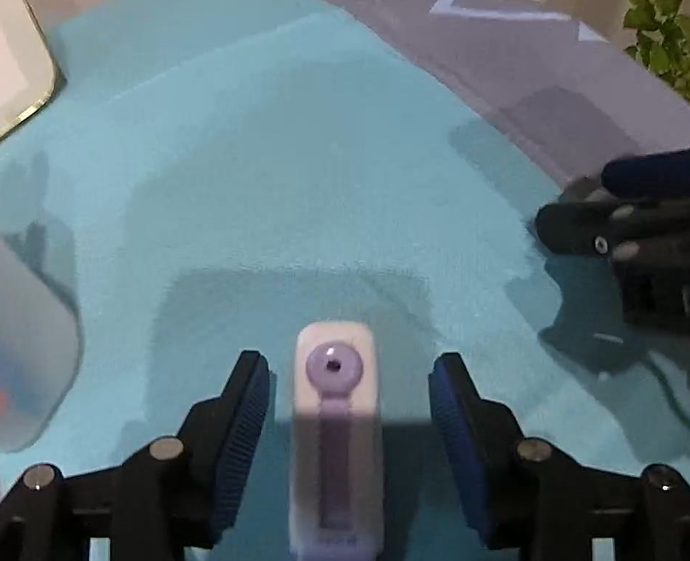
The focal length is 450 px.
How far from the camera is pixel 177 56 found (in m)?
0.234

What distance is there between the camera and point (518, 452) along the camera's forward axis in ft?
0.248

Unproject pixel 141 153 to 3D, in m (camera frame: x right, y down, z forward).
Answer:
(-0.097, -0.059, 0.191)

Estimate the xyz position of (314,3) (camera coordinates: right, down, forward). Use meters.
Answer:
(-0.022, -0.187, 0.261)

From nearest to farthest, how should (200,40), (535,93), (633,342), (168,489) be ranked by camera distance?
(168,489) → (633,342) → (535,93) → (200,40)

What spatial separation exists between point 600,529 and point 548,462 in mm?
18

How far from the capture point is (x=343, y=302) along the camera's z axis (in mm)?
149

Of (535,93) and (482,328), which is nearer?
(482,328)

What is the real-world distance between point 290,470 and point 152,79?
22.2cm

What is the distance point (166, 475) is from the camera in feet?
0.234

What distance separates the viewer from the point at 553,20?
24.9 centimetres

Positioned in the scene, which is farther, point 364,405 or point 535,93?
point 535,93

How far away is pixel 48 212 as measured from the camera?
0.176 m

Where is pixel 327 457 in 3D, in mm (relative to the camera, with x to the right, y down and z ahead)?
(-5, 46, 110)

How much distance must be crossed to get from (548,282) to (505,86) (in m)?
0.119

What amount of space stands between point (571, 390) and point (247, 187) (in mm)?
143

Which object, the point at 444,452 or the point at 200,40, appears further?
the point at 200,40

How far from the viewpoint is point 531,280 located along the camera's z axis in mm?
149

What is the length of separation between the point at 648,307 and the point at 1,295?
166mm

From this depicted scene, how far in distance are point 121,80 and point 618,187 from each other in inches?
10.64

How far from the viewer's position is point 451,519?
0.111 metres

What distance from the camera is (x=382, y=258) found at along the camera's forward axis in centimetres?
15.7

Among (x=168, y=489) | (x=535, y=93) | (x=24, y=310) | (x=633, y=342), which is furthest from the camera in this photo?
(x=535, y=93)
